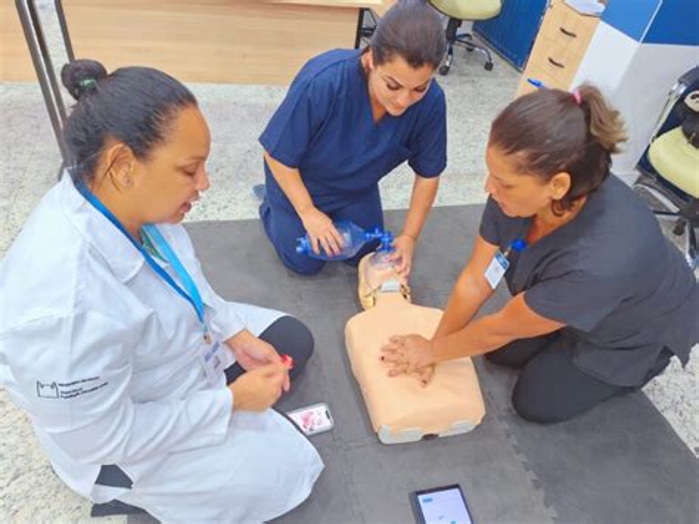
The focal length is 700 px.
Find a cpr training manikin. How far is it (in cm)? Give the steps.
Location: (406, 391)
Opposite edges: (360, 262), (441, 436)
Apparent size = sqrt((441 - 360)^2 + (436 - 262)^2) = 192 px
Physical size: about 48.3 cm
Depth = focal length * physical size / apparent size = 700 * 48.3 / 192 = 176.1 cm
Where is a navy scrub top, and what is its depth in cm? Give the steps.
Location: (348, 133)
Opposite edges: (261, 135), (446, 132)
Apparent size = sqrt((446 - 261)^2 + (135 - 132)^2) = 185 px
Physical size: about 50.5 cm
Depth = focal length * physical size / apparent size = 700 * 50.5 / 185 = 191.1 cm
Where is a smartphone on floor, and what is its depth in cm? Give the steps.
Location: (313, 418)
Opposite edges: (286, 414), (332, 419)
Apparent size = sqrt((332 - 286)^2 + (419 - 414)^2) = 46 px
Physical size: about 11.7 cm
Depth = focal length * physical size / apparent size = 700 * 11.7 / 46 = 178.0 cm
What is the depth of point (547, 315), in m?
1.52
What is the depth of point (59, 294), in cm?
117.3
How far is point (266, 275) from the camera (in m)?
2.17
